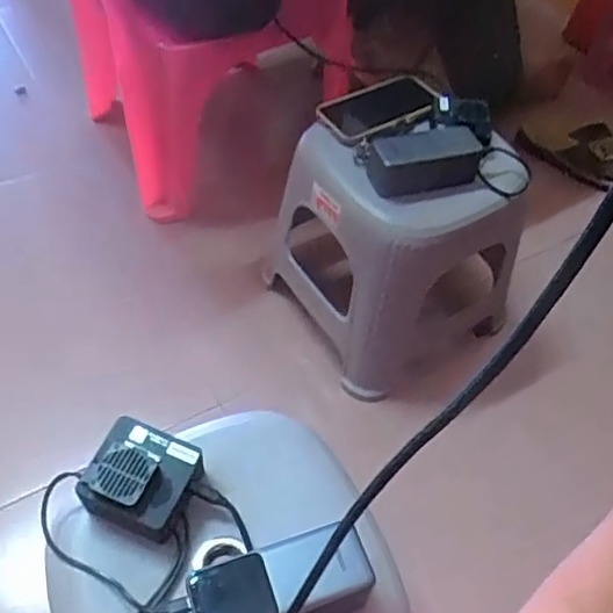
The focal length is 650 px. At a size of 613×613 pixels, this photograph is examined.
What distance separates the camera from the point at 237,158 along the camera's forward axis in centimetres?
138.7

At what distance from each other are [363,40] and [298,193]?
378 mm

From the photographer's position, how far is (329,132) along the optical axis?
33.36 inches

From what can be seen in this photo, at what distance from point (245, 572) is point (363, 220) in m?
0.450

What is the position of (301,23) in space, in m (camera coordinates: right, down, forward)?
(-0.009, -0.463, 1.065)

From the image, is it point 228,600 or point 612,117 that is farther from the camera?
point 612,117

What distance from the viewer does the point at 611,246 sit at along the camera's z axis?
1186 mm

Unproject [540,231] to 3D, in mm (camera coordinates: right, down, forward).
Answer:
(438, -140, 1218)

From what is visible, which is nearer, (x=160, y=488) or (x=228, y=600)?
(x=228, y=600)

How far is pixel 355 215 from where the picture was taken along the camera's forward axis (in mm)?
791

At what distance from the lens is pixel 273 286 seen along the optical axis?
41.94 inches

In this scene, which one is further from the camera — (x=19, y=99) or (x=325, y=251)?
(x=19, y=99)

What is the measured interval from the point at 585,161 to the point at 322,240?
21.86 inches

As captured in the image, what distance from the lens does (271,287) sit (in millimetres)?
1066

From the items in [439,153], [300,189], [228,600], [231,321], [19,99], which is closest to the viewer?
[228,600]

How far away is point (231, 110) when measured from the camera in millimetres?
1207

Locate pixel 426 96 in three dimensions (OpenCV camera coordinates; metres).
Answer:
(0.160, -0.279, 0.868)

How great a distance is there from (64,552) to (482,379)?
1.356 ft

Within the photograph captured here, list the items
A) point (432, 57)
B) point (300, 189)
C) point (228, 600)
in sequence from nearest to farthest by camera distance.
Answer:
point (228, 600) < point (300, 189) < point (432, 57)

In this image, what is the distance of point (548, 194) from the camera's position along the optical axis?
49.23 inches

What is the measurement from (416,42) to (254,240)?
477mm

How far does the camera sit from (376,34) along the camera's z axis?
109.8 cm

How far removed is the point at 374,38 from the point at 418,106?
287 millimetres
